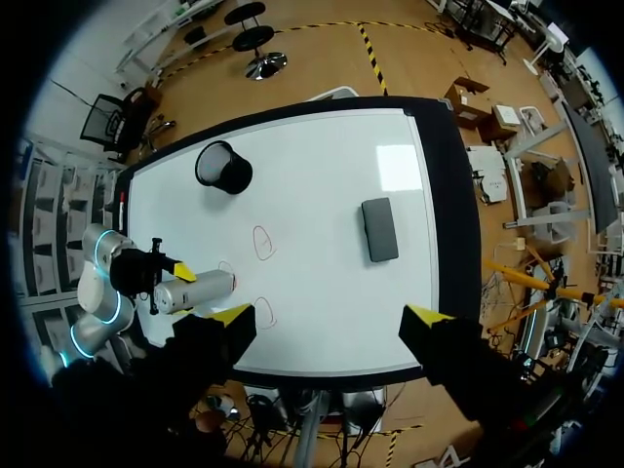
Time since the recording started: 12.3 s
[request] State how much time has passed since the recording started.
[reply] 12.3 s have passed since the recording started.
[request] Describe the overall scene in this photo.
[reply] A white board with a dark border sits in a cluttered workshop or lab, with a few objects and some red hand-drawn marks on its surface. A robot arm with glowing blue rings reaches in from the left, near a pale cylinder. Yellow and black tape marks the tan floor beyond the board.
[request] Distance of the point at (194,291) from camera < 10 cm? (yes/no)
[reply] No.
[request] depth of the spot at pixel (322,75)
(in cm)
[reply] The camera depth at the spot at pixel (322,75) is 122.7 cm.
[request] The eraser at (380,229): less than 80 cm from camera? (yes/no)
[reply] Yes.
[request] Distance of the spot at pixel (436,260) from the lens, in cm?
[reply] The distance from the camera to the spot at pixel (436,260) comes out to 37.1 cm.
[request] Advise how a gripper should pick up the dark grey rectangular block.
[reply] Grip it across its narrower sides.
